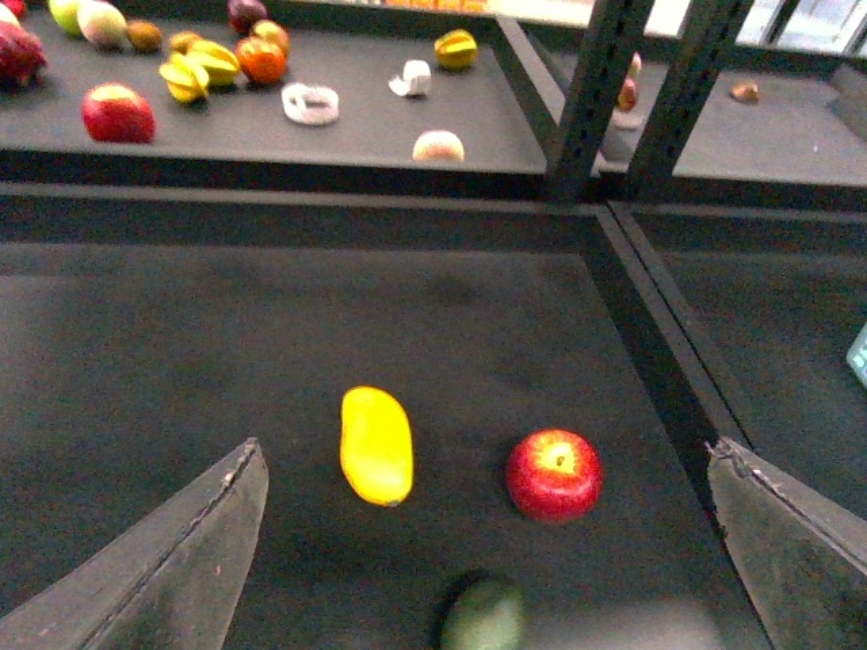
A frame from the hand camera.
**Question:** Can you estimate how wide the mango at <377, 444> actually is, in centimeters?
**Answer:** ~6.4 cm

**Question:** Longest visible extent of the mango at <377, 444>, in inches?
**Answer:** ~4.2 in

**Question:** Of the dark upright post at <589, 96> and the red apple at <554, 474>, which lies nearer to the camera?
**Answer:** The red apple

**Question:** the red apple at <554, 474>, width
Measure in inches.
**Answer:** ~3.2 in

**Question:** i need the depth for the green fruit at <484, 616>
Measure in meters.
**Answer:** ~0.379 m

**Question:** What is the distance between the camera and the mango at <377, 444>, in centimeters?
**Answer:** ~45.7 cm

